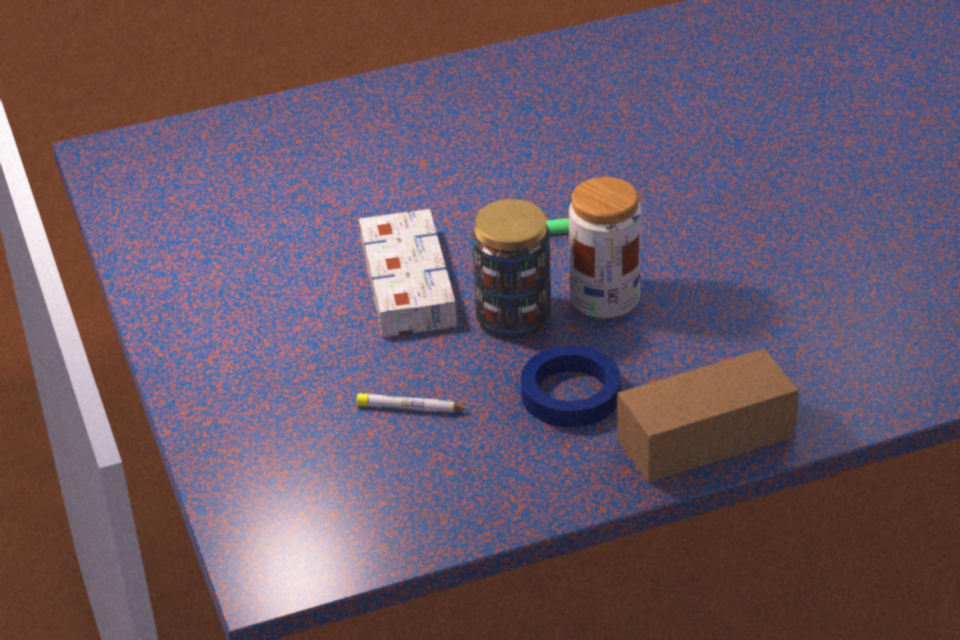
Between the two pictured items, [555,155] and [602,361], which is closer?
[602,361]

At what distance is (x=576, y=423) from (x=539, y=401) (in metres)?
0.046

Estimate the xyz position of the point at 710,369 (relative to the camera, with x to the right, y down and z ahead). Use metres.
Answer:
(0.241, 0.052, 2.093)

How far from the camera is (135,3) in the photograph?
4336 mm

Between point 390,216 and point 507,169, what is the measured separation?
0.204 metres

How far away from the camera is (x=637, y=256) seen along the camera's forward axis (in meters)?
2.232

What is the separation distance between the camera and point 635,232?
220.5 centimetres

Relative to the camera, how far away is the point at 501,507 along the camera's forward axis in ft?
6.688

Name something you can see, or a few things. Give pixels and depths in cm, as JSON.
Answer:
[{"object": "box", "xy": [407, 273], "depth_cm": 228.5}]

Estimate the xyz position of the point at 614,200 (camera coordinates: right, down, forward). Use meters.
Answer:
(0.147, -0.131, 2.193)

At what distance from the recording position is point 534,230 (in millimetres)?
2171

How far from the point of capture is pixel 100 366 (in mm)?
3390

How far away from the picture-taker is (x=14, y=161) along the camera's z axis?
2.099m

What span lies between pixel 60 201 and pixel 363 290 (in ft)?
5.243

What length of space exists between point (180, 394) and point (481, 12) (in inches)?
87.06

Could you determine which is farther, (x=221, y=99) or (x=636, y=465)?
(x=221, y=99)

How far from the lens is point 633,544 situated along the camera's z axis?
118.91 inches

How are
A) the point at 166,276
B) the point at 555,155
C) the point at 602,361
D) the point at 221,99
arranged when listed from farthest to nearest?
the point at 221,99
the point at 555,155
the point at 166,276
the point at 602,361
